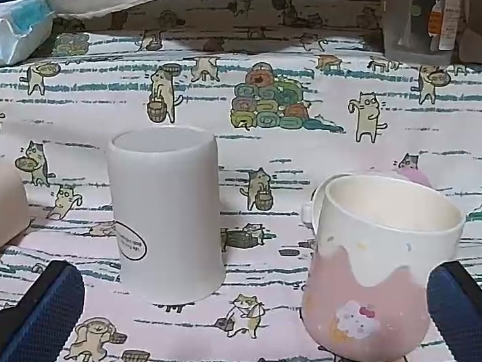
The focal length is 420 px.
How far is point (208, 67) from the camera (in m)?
0.382
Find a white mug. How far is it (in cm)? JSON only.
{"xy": [164, 216], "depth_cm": 25.6}
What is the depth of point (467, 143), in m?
0.416
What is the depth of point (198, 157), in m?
0.259
